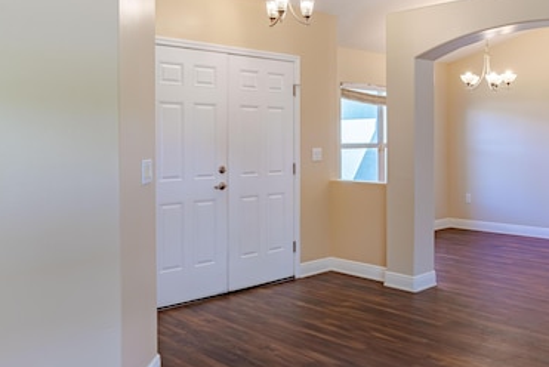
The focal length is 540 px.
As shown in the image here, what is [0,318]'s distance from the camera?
2.09 meters

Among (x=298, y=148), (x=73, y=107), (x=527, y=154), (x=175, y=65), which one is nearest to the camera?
(x=73, y=107)

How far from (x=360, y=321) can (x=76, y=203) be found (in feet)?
7.79

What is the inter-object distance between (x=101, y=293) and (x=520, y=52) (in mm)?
7230

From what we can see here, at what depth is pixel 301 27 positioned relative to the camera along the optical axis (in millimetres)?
5247

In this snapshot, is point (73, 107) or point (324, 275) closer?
point (73, 107)

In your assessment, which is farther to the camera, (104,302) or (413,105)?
(413,105)

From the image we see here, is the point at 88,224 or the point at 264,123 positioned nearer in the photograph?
the point at 88,224

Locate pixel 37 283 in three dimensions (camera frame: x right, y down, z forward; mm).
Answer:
(-943, 402, 2184)

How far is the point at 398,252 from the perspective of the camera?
4.80m

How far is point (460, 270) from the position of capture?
5.53 metres

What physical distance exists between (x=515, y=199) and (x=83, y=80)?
23.0 feet

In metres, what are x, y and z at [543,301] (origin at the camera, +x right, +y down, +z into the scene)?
(2.25, 0.98, 4.32)

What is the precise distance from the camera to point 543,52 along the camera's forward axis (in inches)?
292

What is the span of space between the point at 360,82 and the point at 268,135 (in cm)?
294

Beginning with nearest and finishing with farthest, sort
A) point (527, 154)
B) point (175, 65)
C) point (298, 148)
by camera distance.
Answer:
point (175, 65) < point (298, 148) < point (527, 154)

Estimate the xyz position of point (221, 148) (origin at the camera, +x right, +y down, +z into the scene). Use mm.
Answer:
(-449, -292, 4650)

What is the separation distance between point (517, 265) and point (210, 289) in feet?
11.1

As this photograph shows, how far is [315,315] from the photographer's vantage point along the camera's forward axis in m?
4.05

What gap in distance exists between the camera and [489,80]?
743 centimetres

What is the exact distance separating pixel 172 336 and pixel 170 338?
28 millimetres

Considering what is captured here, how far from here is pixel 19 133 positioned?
213cm

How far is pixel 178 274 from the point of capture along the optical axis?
4.39m
